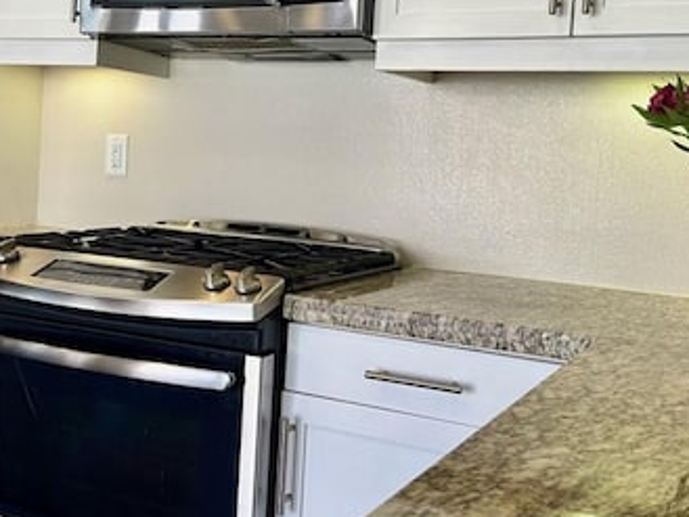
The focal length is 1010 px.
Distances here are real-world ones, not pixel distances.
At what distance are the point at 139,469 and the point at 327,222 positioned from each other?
0.83 meters

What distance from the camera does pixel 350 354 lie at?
1.84 meters

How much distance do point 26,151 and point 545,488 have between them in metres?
2.34

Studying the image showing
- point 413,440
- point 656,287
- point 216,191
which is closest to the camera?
point 413,440

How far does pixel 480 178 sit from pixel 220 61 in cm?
78

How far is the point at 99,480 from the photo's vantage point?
1995 millimetres

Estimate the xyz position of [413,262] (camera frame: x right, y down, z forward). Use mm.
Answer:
(165, 9, 2430)

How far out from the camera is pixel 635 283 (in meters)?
2.21

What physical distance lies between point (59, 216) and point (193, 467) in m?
1.25

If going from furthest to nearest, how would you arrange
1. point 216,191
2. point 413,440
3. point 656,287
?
1. point 216,191
2. point 656,287
3. point 413,440

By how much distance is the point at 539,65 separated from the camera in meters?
1.96

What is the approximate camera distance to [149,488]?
194 centimetres

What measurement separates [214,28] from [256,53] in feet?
1.00

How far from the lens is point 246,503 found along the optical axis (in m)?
1.86

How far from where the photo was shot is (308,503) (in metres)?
1.89

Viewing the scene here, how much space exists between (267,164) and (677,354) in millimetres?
1339

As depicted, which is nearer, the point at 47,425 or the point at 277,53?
the point at 47,425

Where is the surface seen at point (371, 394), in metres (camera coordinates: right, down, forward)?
(0.05, 0.24, 1.82)

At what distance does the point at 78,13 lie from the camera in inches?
94.2

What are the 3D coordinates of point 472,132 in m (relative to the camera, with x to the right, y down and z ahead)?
(0.30, -0.29, 2.34)

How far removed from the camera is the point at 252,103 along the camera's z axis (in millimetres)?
2590

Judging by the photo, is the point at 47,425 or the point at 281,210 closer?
the point at 47,425

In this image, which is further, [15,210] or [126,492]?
[15,210]
